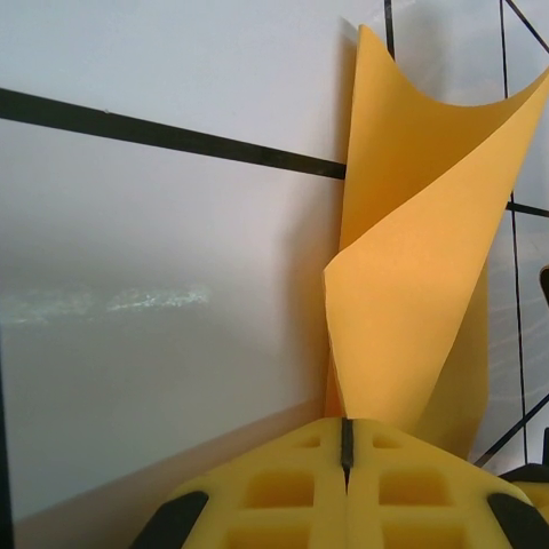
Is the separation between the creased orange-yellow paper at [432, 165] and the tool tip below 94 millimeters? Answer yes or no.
yes
